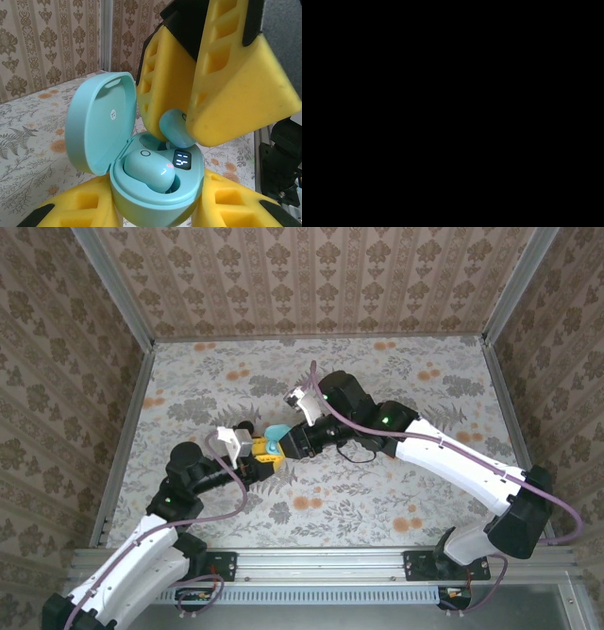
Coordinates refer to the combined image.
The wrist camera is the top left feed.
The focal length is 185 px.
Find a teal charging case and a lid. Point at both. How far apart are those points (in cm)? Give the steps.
Teal charging case: at (155, 201), depth ≈ 6.1 cm
Lid: at (99, 128), depth ≈ 7.7 cm
Offset across the image ≈ 3.3 cm
Depth offset = 7.7 - 6.1 = 1.6 cm
Distance = √(offset across the image² + depth offset²) = √(3.3² + 1.6²) = 3.7 cm
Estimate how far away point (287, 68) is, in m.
0.06
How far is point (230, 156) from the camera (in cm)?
48.7
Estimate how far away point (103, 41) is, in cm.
87.2
